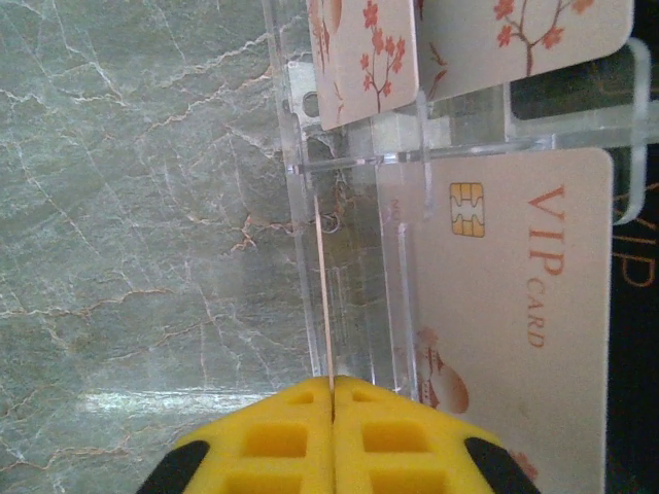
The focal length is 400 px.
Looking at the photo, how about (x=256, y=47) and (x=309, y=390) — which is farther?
(x=256, y=47)

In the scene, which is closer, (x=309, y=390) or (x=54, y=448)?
(x=309, y=390)

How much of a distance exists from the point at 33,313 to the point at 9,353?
1.8 centimetres

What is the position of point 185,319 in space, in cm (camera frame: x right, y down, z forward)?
(-5.1, 2.6, 13.7)

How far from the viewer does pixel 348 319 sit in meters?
0.14

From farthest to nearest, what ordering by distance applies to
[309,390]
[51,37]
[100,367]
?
[100,367] → [51,37] → [309,390]

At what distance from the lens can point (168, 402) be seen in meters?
0.14

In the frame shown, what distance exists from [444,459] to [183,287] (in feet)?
0.34

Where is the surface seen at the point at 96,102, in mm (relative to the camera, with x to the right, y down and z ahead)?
(-73, -43, 122)

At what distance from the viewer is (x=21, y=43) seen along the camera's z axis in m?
0.12

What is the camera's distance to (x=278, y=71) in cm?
12.2

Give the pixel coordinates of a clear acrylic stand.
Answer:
(355, 155)

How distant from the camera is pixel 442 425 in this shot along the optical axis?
0.222 feet

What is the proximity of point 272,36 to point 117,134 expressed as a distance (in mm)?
56

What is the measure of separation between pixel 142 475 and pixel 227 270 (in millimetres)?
87

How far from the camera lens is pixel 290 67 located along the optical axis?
12.2 cm

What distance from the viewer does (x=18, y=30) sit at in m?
0.12

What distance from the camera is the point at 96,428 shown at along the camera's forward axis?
0.14 metres
